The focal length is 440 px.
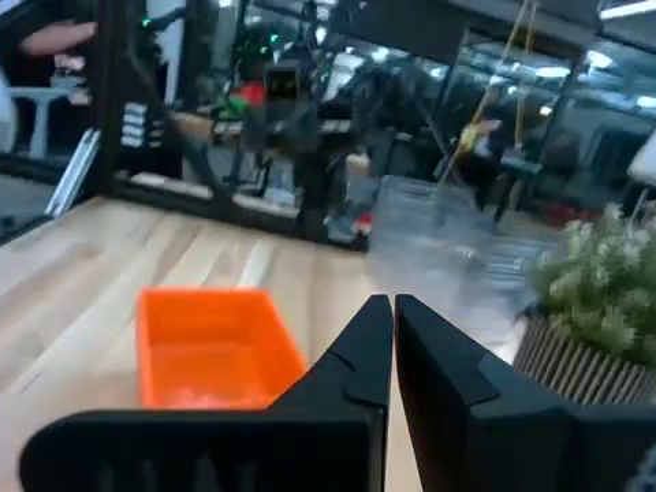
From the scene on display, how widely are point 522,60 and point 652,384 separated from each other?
205.54 inches

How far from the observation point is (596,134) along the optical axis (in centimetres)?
471.9

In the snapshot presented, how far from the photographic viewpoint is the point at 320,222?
813mm

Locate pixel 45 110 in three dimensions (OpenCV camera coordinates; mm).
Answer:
(-1324, -641, 2176)

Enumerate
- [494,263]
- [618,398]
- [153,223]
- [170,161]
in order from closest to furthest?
[618,398], [494,263], [153,223], [170,161]

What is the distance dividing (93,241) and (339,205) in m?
0.39

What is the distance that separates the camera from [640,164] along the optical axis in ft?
0.89

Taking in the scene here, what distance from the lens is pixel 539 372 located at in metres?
0.43

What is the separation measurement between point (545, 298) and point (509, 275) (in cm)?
11.5

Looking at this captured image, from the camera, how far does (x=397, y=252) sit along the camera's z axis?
667 millimetres

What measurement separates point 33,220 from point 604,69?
5.47 metres

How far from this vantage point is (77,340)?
42.7 cm

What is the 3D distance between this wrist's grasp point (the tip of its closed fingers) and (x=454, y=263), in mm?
455

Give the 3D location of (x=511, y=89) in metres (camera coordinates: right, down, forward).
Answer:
(2.072, -1.764, 4.856)

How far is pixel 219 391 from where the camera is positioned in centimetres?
39.2

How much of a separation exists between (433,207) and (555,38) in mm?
4943

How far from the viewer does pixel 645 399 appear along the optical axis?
15.31 inches

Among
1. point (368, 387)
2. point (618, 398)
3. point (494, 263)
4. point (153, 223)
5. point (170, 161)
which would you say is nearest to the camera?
point (368, 387)

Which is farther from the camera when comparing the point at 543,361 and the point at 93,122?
the point at 93,122

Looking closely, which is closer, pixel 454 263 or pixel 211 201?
pixel 454 263

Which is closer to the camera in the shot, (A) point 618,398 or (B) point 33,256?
(A) point 618,398

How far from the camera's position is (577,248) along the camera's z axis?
16.27 inches

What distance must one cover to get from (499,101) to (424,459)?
5.45 metres

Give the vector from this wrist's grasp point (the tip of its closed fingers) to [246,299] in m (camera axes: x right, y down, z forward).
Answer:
(-0.095, 0.033, 0.322)

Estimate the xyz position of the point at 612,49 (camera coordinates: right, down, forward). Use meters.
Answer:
(3.020, -2.082, 4.469)

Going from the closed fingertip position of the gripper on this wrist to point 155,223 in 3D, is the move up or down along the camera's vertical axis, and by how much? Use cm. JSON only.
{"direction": "up", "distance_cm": 5.6}

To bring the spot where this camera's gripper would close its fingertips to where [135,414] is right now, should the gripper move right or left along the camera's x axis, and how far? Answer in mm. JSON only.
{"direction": "left", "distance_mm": 33}
